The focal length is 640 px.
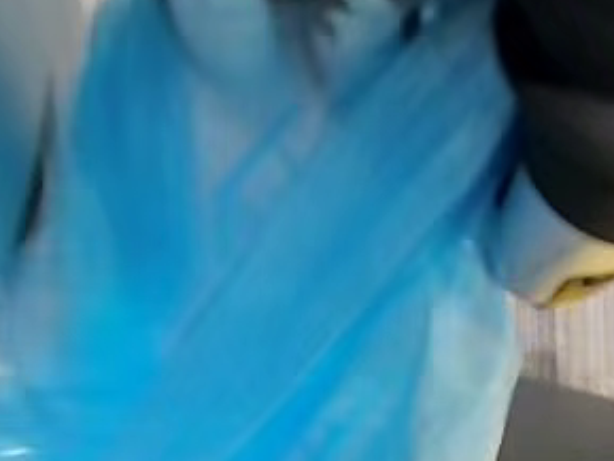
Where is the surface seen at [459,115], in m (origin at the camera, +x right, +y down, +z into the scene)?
(0.023, -0.017, 0.093)

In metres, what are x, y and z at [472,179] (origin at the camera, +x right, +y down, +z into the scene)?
(0.026, -0.008, 0.098)

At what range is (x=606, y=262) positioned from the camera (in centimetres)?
8.0

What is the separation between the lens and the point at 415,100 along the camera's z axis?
0.094 meters

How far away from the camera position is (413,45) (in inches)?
3.58

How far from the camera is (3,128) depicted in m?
0.163

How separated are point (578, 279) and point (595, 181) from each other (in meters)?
0.030

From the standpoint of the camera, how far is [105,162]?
0.385ft

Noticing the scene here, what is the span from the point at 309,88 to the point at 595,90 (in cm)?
5.1

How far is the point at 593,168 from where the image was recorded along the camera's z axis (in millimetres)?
62

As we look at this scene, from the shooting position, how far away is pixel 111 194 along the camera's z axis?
0.120m

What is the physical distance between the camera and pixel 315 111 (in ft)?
0.329

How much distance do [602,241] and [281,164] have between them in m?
0.052

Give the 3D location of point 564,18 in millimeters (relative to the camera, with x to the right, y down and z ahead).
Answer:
(23, -19, 53)

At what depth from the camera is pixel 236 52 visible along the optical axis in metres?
0.100
